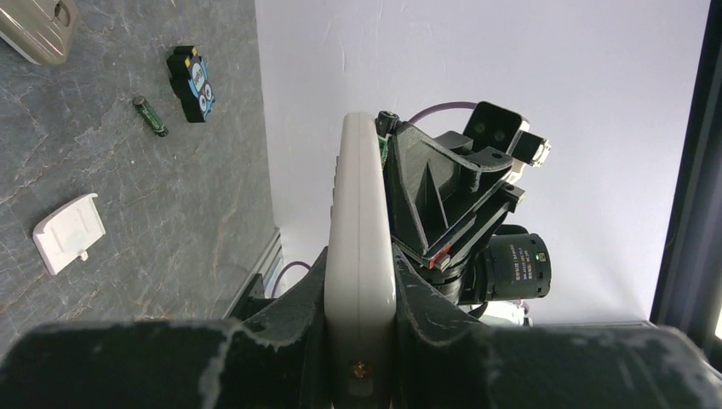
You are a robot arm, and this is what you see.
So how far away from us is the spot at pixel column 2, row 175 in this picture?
~19.1 cm
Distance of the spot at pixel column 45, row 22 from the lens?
~19.4 cm
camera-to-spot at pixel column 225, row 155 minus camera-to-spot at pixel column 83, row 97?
~26.8 cm
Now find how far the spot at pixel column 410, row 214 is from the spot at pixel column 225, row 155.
~39.1 cm
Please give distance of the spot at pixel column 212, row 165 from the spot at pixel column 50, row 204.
~25.3 cm
